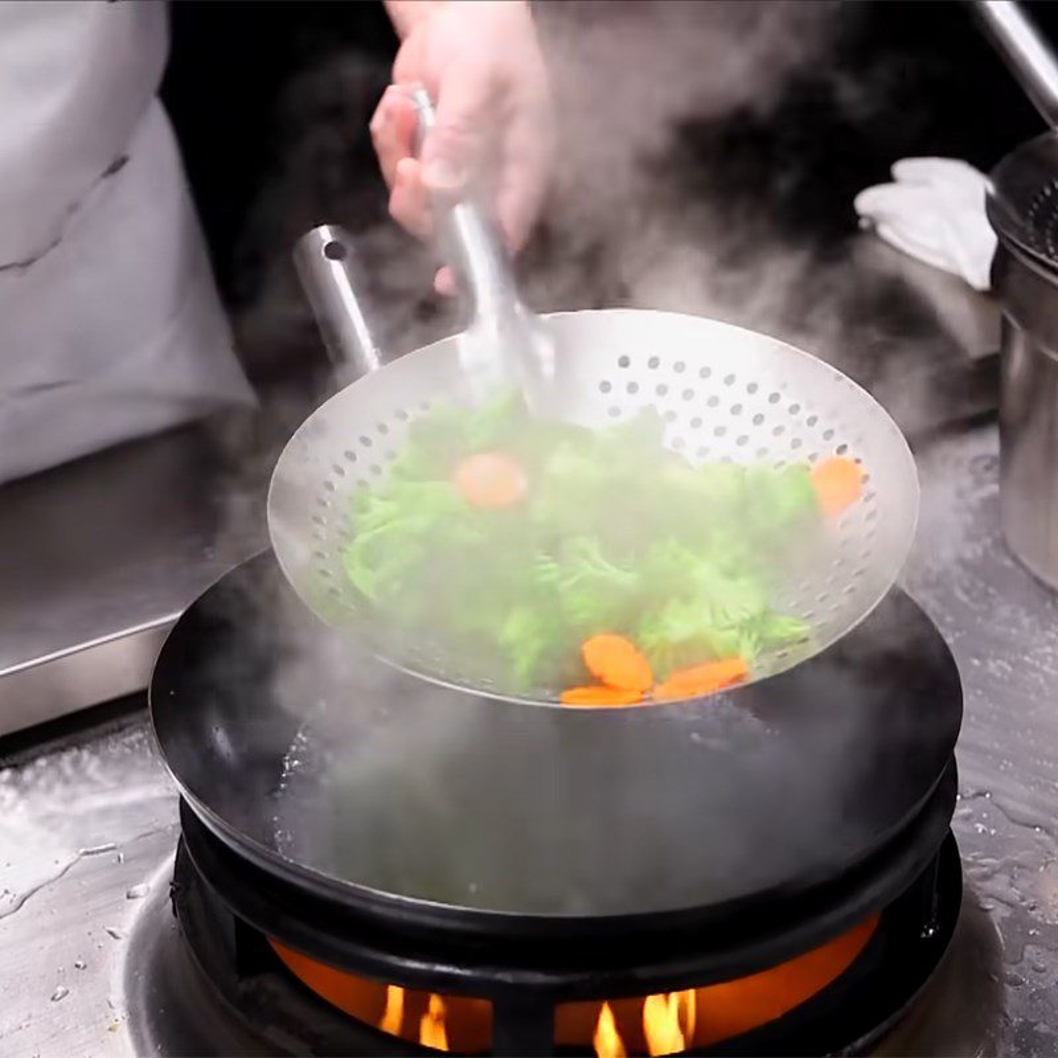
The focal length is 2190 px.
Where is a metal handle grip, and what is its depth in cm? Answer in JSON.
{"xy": [470, 238], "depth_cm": 117.6}
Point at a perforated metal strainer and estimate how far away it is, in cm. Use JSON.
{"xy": [597, 392], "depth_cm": 120.3}
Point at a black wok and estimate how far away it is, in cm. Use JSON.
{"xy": [540, 771], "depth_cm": 111.0}
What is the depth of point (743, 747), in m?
1.13
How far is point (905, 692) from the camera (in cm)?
113.4
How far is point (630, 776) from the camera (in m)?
1.11
